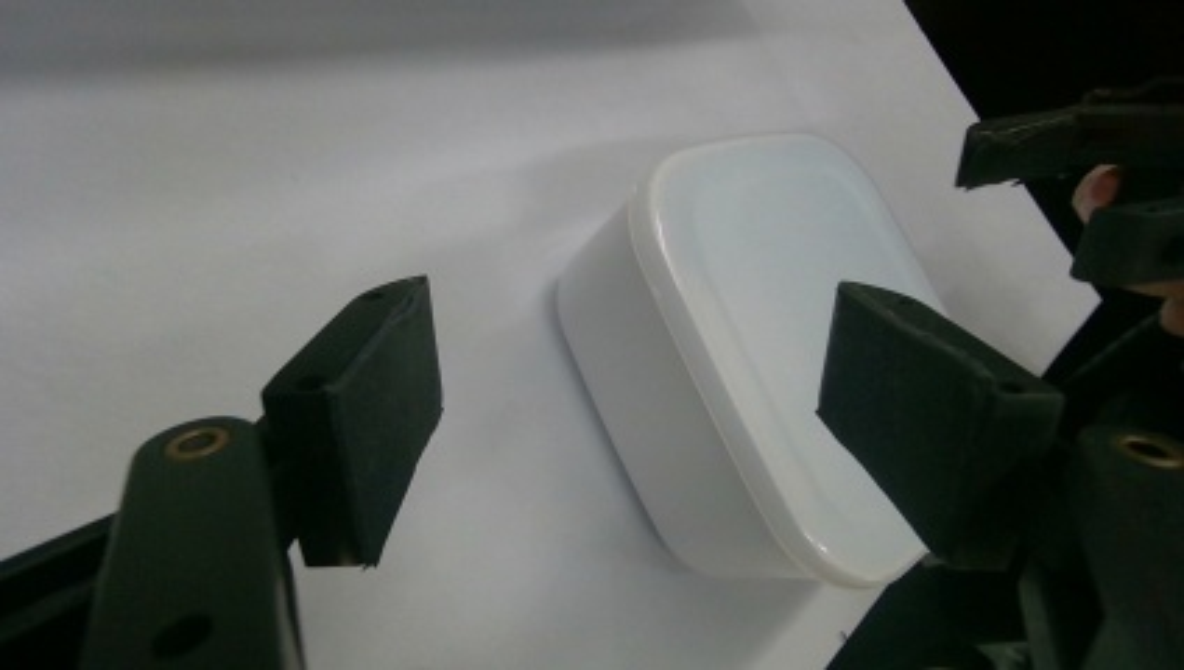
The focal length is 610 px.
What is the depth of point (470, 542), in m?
0.161
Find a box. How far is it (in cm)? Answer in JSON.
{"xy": [755, 347], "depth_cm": 14.9}
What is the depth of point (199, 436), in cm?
7.1
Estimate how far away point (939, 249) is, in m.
0.359
